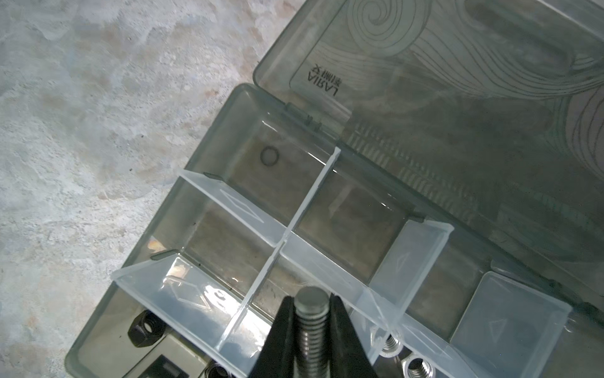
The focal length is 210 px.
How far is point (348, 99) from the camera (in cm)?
17.9
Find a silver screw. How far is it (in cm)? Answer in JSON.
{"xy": [311, 301], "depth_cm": 8.1}
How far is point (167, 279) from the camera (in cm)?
14.0
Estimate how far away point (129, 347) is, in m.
0.151
